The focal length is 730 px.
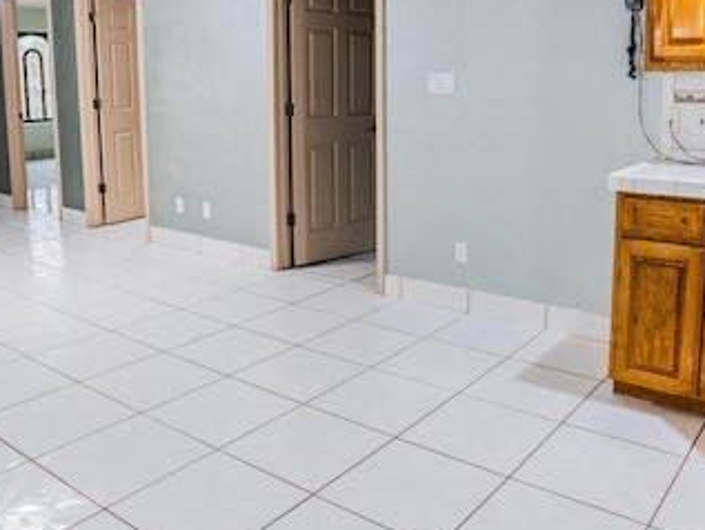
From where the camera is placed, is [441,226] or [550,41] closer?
[550,41]

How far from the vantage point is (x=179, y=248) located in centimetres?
572

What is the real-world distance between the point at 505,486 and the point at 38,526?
4.69 feet

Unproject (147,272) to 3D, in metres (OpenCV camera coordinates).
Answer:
(-1.39, 0.04, 5.03)

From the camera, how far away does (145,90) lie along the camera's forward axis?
5.65m

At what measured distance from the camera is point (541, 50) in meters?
3.53

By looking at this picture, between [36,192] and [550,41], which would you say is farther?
[36,192]

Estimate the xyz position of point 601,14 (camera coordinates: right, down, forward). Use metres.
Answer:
(1.17, -1.17, 3.30)

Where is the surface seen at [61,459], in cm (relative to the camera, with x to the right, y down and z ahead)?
(-101, 66, 265)

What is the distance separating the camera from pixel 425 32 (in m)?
3.93

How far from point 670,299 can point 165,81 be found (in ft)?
13.3

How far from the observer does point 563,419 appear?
9.43 feet

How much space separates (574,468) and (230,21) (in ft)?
12.1

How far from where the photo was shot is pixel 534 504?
2344 millimetres

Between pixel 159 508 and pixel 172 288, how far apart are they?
2.43 meters

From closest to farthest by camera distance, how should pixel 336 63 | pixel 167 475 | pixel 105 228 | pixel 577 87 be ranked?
pixel 167 475 < pixel 577 87 < pixel 336 63 < pixel 105 228

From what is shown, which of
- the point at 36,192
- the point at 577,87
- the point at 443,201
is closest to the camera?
the point at 577,87

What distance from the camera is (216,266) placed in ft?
17.1

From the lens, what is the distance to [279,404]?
303cm

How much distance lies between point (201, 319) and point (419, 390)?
4.81 feet

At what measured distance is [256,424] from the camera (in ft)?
9.42

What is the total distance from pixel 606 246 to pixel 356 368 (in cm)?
134
